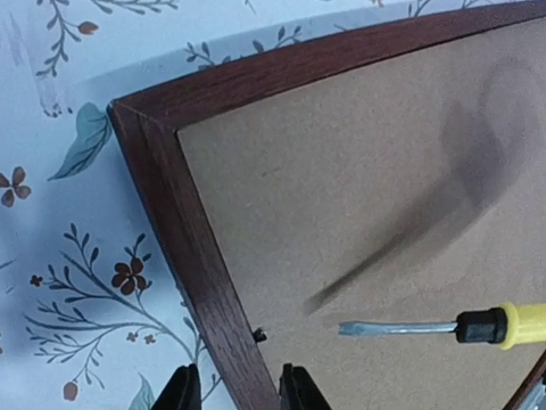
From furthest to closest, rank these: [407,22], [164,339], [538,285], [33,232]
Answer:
1. [538,285]
2. [407,22]
3. [164,339]
4. [33,232]

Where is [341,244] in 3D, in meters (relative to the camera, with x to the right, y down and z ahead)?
(0.028, 0.016, 0.157)

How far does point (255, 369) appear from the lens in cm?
13.6

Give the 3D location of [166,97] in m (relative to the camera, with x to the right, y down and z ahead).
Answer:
(-0.032, -0.032, 0.110)

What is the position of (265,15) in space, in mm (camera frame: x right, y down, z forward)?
(-2, -74, 140)

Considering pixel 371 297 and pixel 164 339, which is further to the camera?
pixel 371 297

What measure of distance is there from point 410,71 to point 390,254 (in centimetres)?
8.6

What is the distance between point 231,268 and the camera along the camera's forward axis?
13.4 centimetres

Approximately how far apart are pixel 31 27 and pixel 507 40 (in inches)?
11.00

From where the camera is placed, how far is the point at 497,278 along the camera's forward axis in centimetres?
23.0

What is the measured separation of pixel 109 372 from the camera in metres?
0.123

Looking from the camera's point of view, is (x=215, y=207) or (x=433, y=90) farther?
(x=433, y=90)

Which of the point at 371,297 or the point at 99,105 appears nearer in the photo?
the point at 99,105

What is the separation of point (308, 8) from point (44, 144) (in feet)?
0.383

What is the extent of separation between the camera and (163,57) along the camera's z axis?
12.3 centimetres

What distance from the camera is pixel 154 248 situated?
128 millimetres

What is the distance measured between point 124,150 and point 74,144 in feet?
0.059

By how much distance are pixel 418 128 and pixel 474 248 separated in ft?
0.289

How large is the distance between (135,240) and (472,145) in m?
0.183

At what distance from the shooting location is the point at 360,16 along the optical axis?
0.163m

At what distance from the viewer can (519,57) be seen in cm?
23.1

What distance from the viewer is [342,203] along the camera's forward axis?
155 mm

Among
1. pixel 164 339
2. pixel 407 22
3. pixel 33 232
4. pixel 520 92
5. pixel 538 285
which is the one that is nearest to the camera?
pixel 33 232
